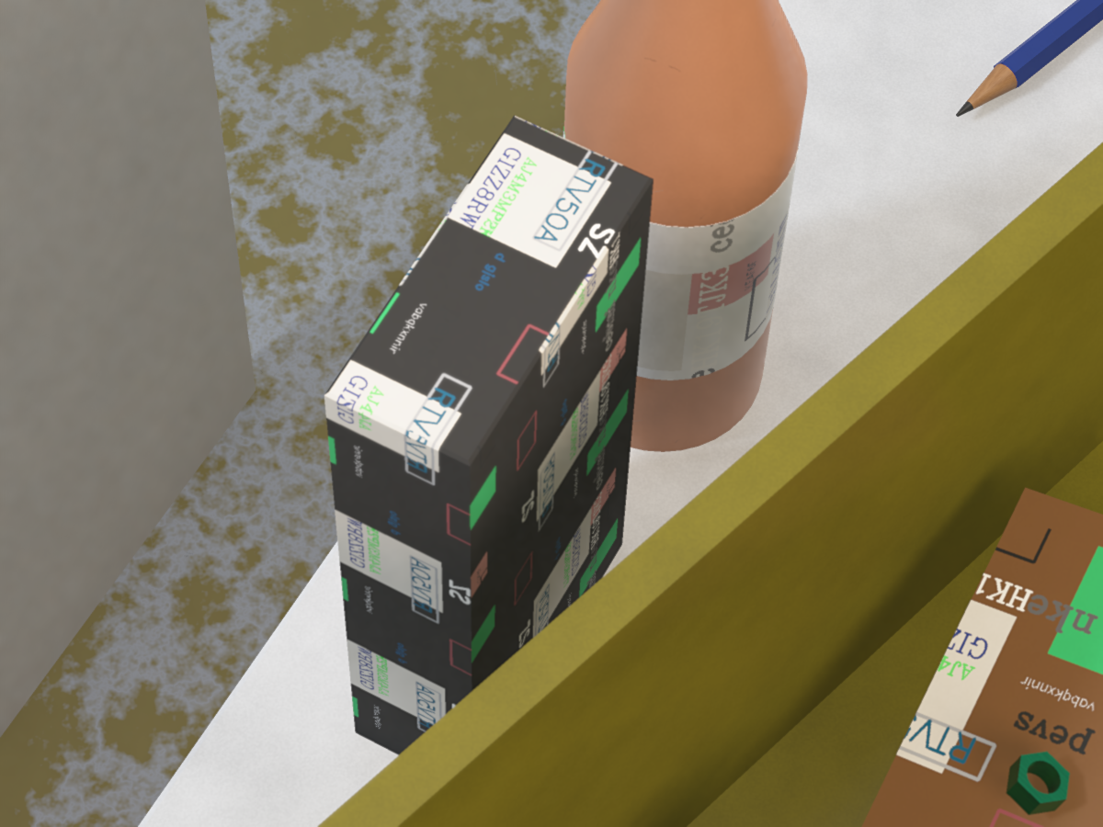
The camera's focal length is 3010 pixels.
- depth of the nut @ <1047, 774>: 29 inches.
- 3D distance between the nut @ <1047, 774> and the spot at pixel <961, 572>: 5 inches.
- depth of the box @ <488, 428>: 25 inches.
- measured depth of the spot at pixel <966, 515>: 31 inches.
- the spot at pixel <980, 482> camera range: 31 inches.
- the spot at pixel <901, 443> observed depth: 28 inches.
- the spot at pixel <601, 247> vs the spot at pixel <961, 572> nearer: The spot at pixel <601, 247>.
